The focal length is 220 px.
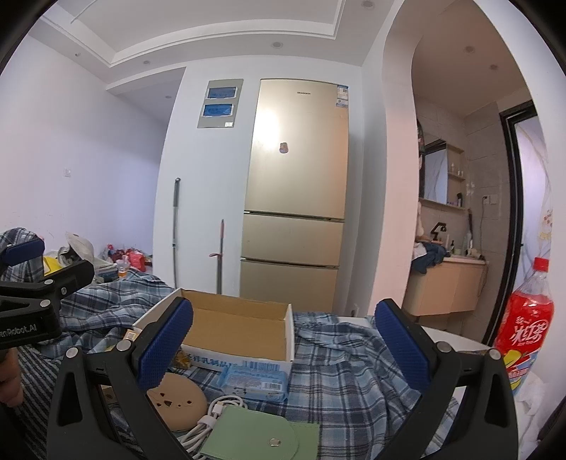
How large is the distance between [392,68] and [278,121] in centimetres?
96.4

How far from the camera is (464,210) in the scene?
4.861 feet

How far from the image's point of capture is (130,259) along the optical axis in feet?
7.796

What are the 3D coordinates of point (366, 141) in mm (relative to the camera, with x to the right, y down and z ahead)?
(648, -728, 1460)

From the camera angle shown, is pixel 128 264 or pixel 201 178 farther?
pixel 128 264

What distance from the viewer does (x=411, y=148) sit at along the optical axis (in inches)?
42.95

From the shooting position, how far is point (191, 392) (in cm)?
18.0

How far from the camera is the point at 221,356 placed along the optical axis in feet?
0.791

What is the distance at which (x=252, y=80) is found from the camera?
151.6 centimetres

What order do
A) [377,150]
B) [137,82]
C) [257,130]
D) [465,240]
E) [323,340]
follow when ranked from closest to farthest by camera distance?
1. [323,340]
2. [257,130]
3. [377,150]
4. [465,240]
5. [137,82]

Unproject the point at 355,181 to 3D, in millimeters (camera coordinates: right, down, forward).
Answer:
(564, -422, 1568)

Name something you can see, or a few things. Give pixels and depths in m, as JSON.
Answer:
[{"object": "plaid shirt", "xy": [354, 368], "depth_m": 0.280}]

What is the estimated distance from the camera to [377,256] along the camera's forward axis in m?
1.185

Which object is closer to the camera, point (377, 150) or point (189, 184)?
point (377, 150)

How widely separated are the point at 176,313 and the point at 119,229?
10.826 ft

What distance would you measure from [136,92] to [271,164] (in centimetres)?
249.0

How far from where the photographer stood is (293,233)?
1.097 meters

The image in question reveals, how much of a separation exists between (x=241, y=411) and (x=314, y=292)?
0.984 meters
